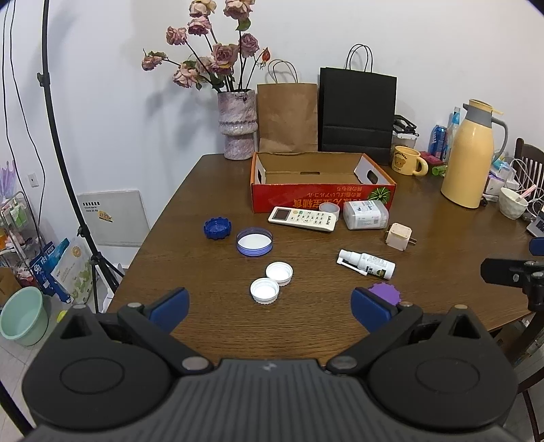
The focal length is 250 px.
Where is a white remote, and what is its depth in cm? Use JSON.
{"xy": [302, 218], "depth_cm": 50.2}
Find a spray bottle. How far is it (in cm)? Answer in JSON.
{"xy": [367, 264], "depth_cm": 38.5}
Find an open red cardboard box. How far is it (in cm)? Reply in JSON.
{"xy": [323, 195], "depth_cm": 53.3}
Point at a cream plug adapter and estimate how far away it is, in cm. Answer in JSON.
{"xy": [398, 236], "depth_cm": 43.2}
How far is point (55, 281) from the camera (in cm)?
98.4
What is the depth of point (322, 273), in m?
0.402
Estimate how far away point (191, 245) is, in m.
0.467
